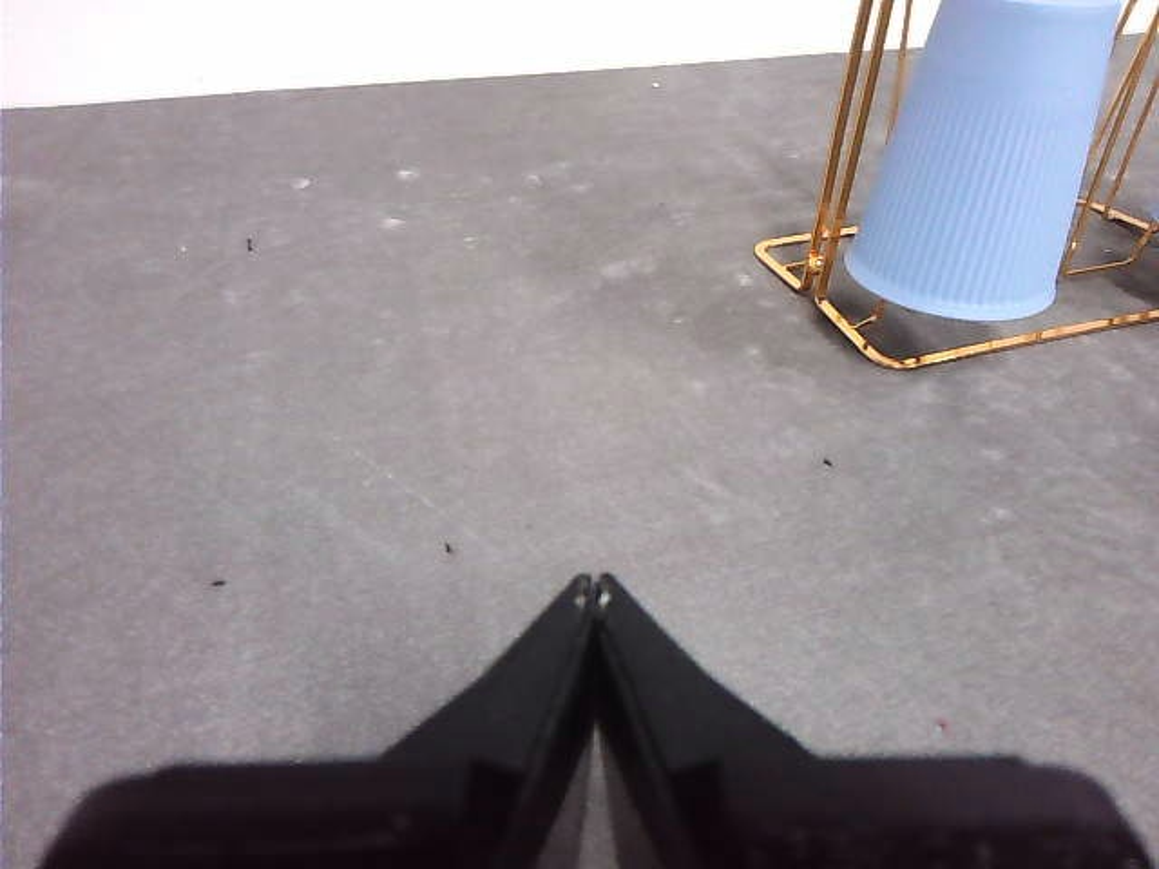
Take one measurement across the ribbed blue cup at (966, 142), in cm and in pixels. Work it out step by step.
True size ~ 6.4 cm
Opposite edges: (898, 126), (1081, 170)
Size in the image = sqrt((1081 - 898)**2 + (170 - 126)**2) = 188 px
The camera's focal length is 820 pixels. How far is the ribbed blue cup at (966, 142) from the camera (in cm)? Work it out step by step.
Distance from the camera = focal length * true size / size in the image = 820 * 6.4 / 188 = 27.9 cm
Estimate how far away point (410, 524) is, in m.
0.283
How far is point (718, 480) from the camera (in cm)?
30.5
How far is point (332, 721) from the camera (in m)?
0.225
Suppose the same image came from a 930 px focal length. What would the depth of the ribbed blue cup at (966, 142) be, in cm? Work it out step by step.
Distance from the camera = focal length * true size / size in the image = 930 * 6.4 / 188 = 31.7 cm
